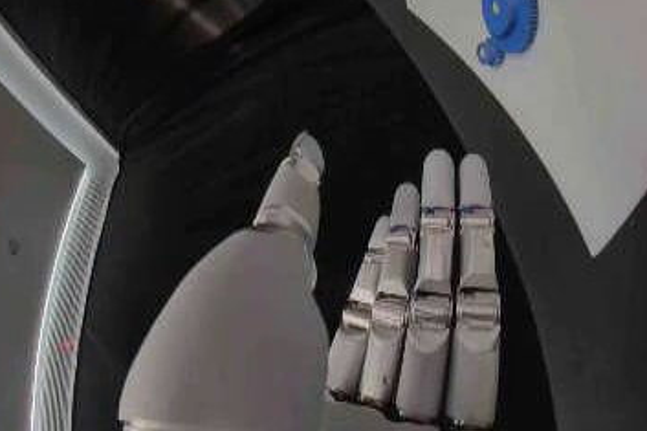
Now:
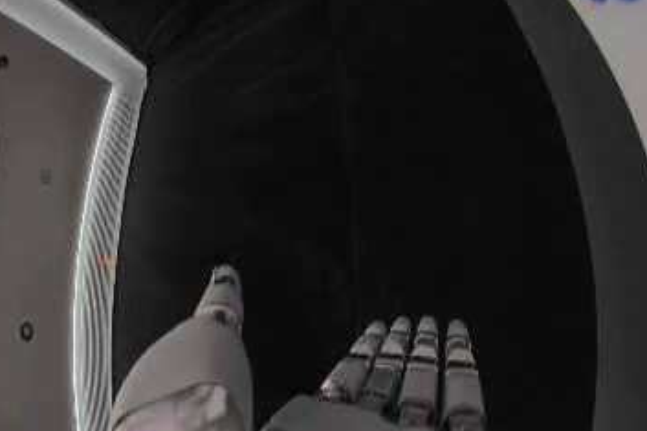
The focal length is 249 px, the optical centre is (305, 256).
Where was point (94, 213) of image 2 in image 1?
[59, 294]
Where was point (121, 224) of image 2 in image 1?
[85, 309]
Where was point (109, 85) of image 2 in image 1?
[81, 166]
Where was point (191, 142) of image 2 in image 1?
[157, 233]
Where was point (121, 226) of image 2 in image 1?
[85, 311]
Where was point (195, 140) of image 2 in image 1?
[161, 231]
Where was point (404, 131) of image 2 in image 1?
[356, 218]
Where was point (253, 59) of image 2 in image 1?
[218, 156]
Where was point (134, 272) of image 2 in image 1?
[97, 359]
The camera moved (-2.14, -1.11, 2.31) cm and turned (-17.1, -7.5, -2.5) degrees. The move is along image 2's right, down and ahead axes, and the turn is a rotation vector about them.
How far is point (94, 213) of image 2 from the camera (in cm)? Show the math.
Same point in image 1: (59, 294)
Lens distortion: too large to triangulate
Depth ≈ 113.8 cm
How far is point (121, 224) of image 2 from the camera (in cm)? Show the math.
Same point in image 1: (85, 309)
Lens distortion: too large to triangulate
Depth ≈ 127.1 cm
